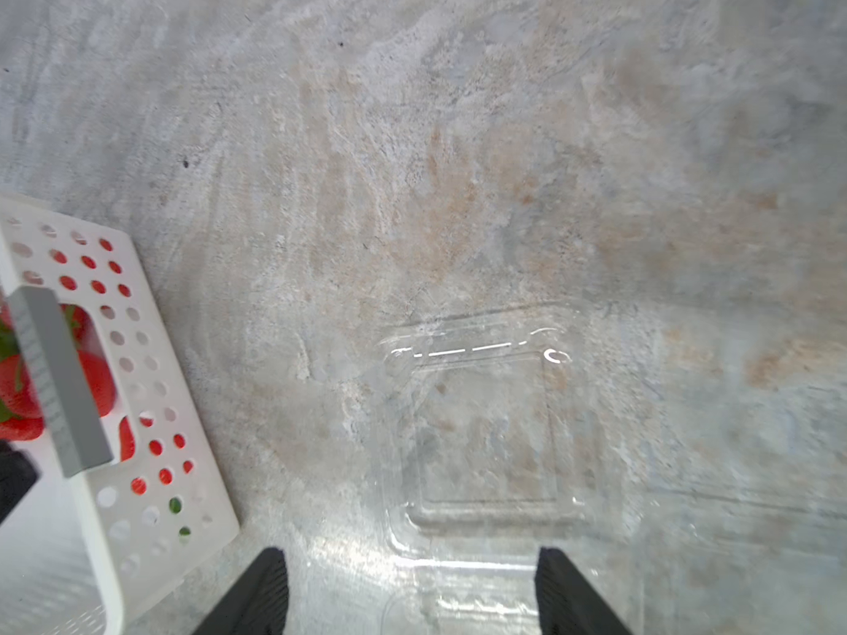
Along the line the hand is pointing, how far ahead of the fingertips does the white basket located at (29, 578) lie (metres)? 0.130 metres
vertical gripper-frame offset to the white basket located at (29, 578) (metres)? down 0.195 metres
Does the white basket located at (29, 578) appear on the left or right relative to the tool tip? left
